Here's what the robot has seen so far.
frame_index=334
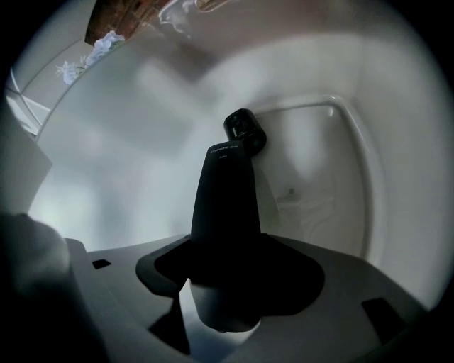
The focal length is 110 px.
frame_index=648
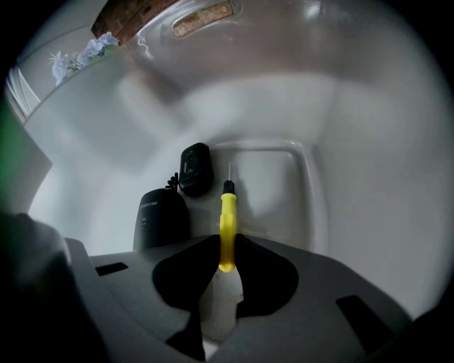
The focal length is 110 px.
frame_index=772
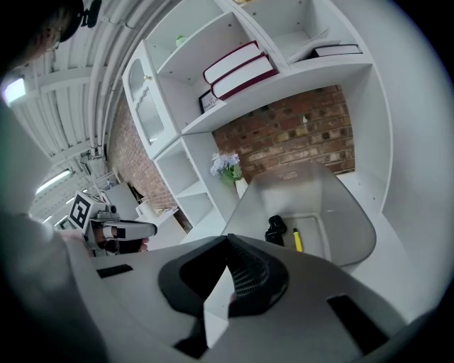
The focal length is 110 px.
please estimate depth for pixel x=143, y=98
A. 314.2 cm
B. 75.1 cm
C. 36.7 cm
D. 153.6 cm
C

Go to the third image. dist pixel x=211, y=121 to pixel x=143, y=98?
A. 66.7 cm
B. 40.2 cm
B

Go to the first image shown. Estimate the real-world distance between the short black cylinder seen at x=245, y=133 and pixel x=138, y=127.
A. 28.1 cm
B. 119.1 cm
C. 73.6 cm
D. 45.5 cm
A

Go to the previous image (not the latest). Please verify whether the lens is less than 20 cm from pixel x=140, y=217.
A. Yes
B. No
A

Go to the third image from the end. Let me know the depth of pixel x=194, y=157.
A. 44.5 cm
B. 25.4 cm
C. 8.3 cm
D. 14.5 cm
B

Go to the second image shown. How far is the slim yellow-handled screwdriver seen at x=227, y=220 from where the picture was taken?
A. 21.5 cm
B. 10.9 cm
B

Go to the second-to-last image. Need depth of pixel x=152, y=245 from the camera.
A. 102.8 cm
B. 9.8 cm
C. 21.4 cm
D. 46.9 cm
B

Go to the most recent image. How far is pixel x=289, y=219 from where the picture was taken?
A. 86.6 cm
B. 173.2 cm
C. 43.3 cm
C

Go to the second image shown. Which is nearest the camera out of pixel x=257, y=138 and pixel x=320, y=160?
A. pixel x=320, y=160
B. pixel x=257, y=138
A

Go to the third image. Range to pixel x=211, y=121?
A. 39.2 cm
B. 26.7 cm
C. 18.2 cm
A

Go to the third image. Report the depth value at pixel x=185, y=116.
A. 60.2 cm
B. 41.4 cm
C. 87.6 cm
B

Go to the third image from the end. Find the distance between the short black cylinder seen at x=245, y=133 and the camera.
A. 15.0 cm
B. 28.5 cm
A

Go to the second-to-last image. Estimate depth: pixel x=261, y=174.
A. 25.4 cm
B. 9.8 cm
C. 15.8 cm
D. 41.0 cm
C

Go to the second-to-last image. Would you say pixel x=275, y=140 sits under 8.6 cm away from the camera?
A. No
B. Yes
A

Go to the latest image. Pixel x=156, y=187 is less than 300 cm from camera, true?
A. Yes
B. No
A

